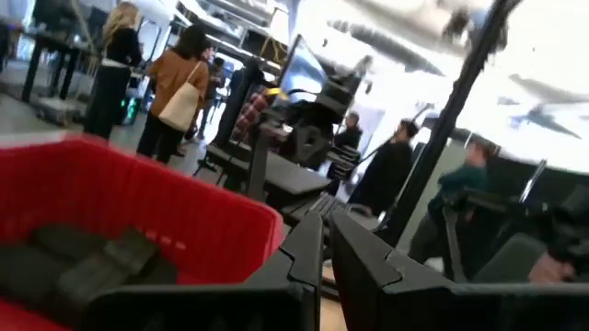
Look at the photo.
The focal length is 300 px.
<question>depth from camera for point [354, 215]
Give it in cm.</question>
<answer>Approximately 142.5 centimeters</answer>
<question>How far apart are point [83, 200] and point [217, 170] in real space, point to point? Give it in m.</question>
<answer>Approximately 0.733 meters</answer>
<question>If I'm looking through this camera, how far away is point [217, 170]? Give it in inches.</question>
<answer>Approximately 50.9 inches</answer>
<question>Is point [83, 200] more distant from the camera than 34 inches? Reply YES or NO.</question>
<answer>NO</answer>
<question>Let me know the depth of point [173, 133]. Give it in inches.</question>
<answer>Approximately 105.8 inches</answer>
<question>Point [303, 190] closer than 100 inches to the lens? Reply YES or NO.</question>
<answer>YES</answer>
